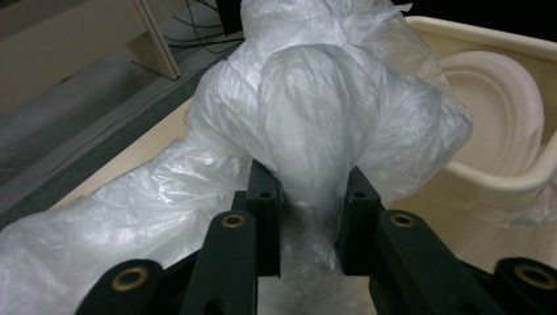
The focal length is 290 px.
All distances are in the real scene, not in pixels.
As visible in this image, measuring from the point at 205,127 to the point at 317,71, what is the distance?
0.201 feet

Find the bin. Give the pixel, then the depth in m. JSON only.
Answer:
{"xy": [519, 184], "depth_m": 0.149}

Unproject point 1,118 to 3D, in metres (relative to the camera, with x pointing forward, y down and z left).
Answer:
(1.843, -0.255, 1.798)

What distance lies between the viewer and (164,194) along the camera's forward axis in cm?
13.0

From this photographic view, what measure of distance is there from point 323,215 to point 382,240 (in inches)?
0.87

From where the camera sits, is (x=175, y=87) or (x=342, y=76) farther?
(x=175, y=87)

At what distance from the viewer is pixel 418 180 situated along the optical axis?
4.53 inches

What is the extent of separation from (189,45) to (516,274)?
2.19 metres

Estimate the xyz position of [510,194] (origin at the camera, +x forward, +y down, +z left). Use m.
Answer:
(0.151, 0.020, -0.124)

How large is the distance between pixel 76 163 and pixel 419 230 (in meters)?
1.75

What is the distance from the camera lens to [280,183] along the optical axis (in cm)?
9.0

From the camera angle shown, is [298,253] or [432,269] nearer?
[432,269]

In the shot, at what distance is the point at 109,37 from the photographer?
1402mm

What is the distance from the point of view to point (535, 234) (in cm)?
27.2

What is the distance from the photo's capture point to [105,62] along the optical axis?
2108 millimetres

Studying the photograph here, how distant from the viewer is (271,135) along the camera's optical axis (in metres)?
0.09

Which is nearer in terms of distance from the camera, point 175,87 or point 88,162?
point 88,162

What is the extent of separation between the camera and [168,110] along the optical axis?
1.60 meters
